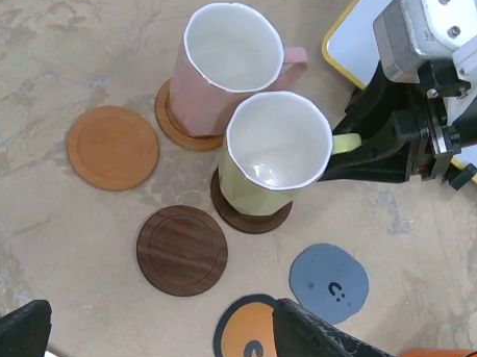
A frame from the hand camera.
do i go right to grab the grey-blue coaster at pixel (329, 284)? (yes/no)
yes
Tell me how far the end effector's fingertips are from the brown coaster at pixel (181, 243). Reply in plain English.
It's 0.250 meters.
Give me the fingertip distance to the pink cup. Reply in plain English.
About 0.303 meters straight-line.
The dark coaster at pixel (248, 224) — how far ahead of the fingertips along the approach axis? Reply in plain English.
0.211 meters from the fingertips.
What's the camera's distance to the grey-blue coaster at pixel (329, 284)? Reply in plain English.
Looks like 0.425 meters.
